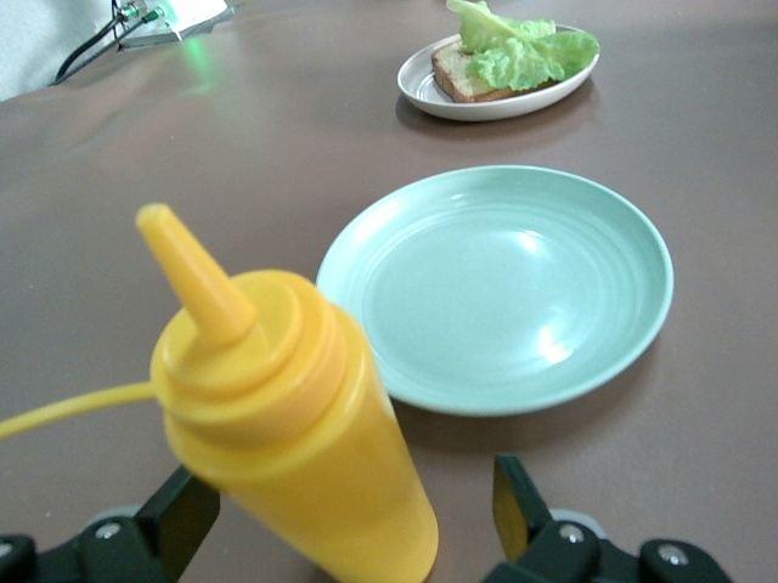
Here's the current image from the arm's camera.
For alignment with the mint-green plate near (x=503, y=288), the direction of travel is right.
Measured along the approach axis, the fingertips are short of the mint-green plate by 126 millimeters.
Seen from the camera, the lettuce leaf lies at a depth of 432 millimeters.
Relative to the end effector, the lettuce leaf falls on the right.
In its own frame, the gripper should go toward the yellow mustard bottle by 10 millimeters left and 47 millimeters up.
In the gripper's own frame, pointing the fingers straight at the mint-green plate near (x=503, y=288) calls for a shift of 79 millimeters right and 49 millimeters up.
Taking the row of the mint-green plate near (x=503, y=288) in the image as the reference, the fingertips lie below it.
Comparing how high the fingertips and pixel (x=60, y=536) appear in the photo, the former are higher.
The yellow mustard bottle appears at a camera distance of 83 millimeters.
